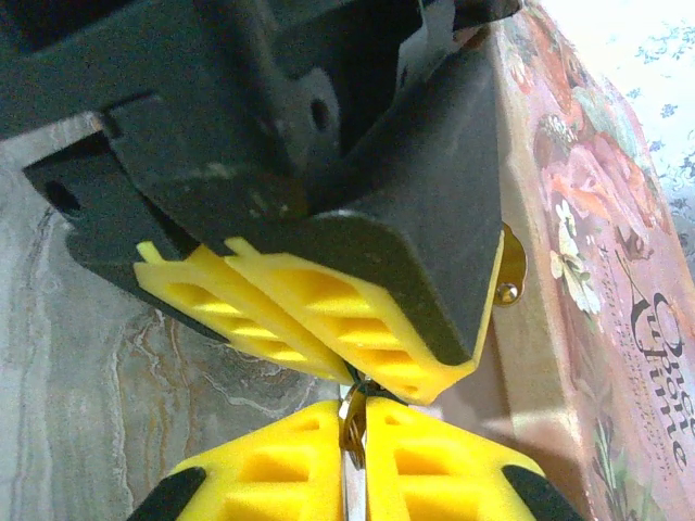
| nearest to cam (point (484, 466)|point (253, 157)) | point (253, 157) |
| point (630, 152) depth from viewpoint | 20.3 cm |
| point (540, 135) depth (from camera) | 13.1 cm |
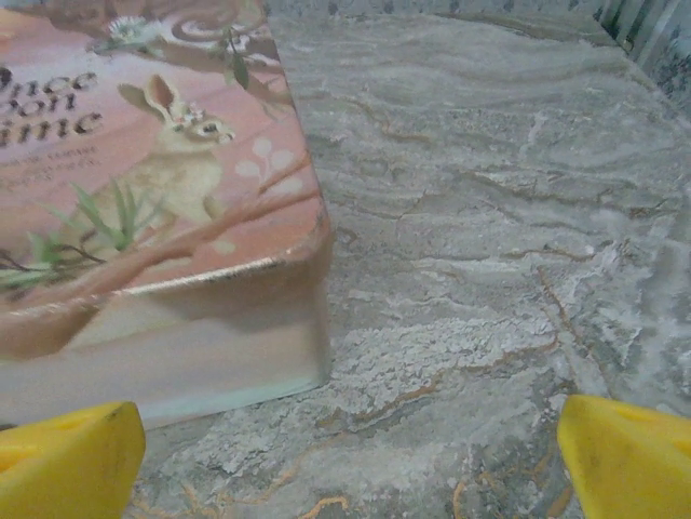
| nearest to cam (point (458, 273)|point (238, 138)) | point (238, 138) |
| point (499, 493) depth from viewpoint | 14.4 cm |
| point (438, 142) depth (from camera) | 26.4 cm |
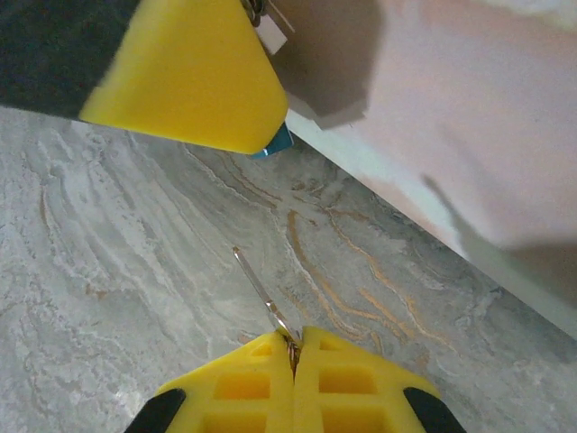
| nearest to cam (point (202, 162)|point (235, 27)) | point (235, 27) |
| point (68, 148) depth from viewpoint | 18.7 cm |
| point (249, 197) depth (from camera) | 14.6 cm |
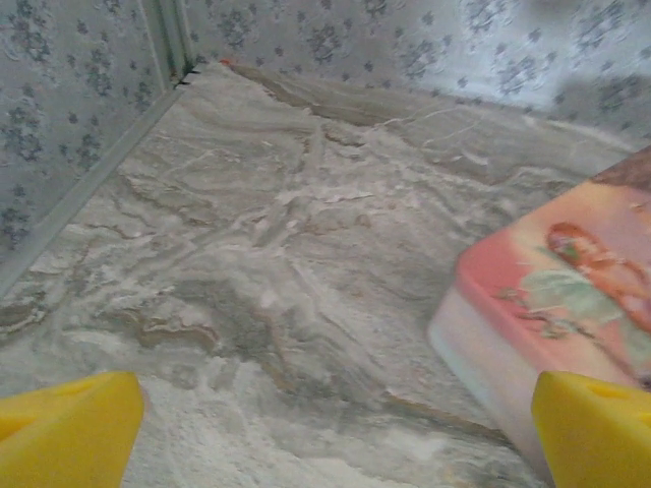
| nearest to cam (point (293, 124)|point (377, 454)) | point (377, 454) |
| point (541, 248) depth from viewpoint | 22.5 cm |
| point (359, 289) depth (from camera) | 30.3 cm |
